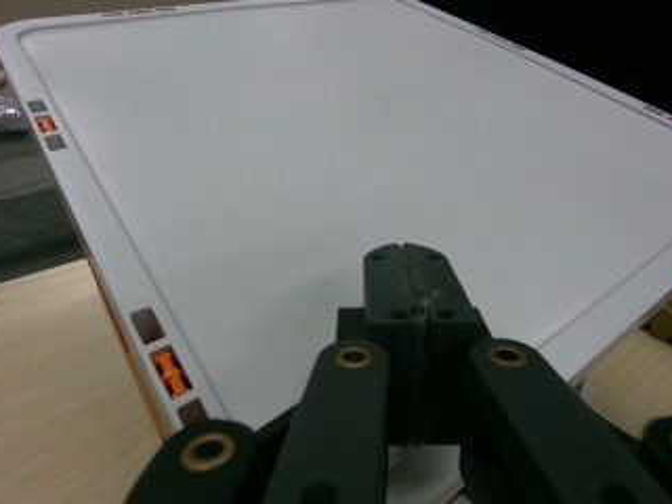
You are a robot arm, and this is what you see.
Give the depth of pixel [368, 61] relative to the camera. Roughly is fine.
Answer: Around 22 cm.
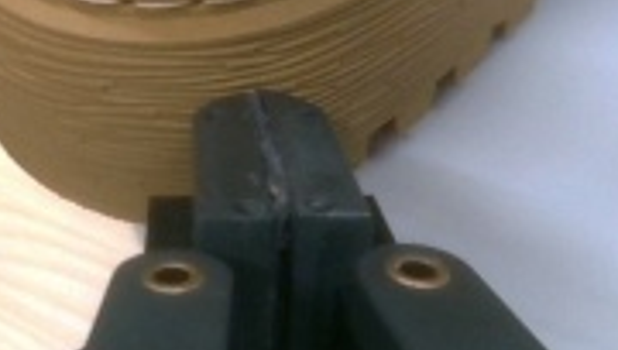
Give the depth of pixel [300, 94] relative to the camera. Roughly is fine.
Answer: Around 10 cm.
